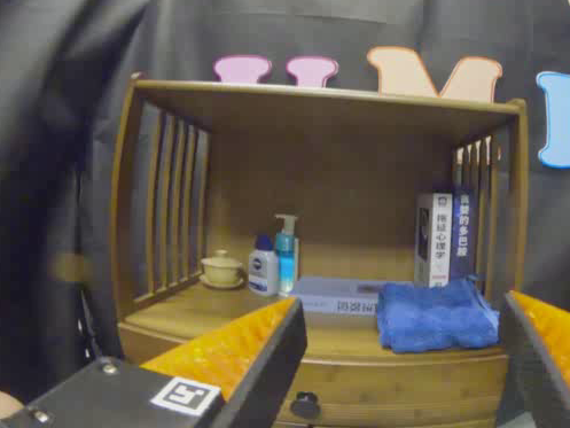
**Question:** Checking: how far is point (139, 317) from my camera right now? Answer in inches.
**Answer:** 21.3 inches

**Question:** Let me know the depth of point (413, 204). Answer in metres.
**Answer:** 0.796 metres

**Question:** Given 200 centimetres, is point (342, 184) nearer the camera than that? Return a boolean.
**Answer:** true

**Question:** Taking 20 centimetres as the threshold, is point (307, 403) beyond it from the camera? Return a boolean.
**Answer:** true

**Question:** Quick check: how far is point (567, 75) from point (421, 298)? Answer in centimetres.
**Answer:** 88.2 centimetres

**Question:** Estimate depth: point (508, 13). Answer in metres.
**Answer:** 0.819 metres

